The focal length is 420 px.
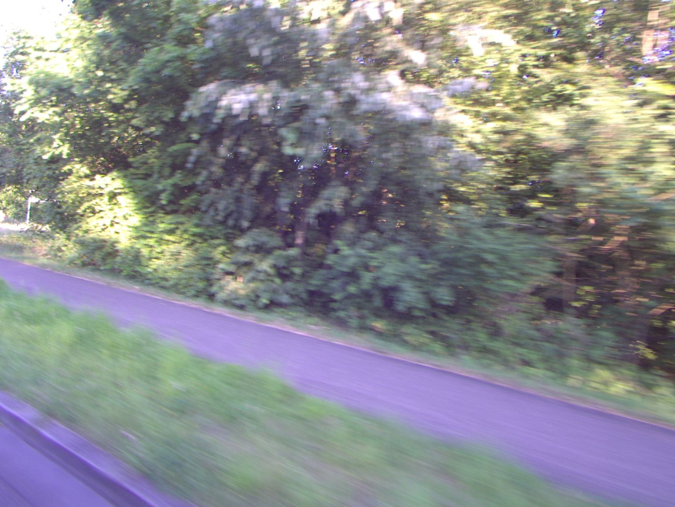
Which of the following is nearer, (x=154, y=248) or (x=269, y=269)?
(x=269, y=269)

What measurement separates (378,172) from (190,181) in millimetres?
5150

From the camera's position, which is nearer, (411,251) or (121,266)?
(411,251)

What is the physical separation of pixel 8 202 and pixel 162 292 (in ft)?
187

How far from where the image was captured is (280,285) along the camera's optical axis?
928cm

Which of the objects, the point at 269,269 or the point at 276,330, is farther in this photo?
the point at 269,269

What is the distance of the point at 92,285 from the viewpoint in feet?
31.3

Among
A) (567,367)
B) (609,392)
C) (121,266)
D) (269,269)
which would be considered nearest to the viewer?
(609,392)

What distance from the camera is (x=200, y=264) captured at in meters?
10.1

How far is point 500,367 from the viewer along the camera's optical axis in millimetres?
6480

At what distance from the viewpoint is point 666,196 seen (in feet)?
19.2

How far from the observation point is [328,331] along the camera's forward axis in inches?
300

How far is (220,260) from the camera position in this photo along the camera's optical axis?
32.3 feet

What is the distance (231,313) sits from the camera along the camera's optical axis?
7.97 metres

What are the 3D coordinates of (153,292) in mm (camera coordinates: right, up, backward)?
(-4157, -852, -9234)

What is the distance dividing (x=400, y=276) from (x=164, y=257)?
21.3 feet

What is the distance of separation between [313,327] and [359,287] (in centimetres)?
121

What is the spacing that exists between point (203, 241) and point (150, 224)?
5.45 ft

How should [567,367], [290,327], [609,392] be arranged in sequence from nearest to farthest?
[609,392], [567,367], [290,327]

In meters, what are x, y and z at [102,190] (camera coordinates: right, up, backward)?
(-7.57, 1.95, -13.14)

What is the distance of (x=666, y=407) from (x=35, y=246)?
18790mm

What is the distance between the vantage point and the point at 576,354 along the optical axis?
6383 millimetres

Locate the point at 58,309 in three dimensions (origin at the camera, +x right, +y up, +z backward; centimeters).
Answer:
(-395, -76, -570)
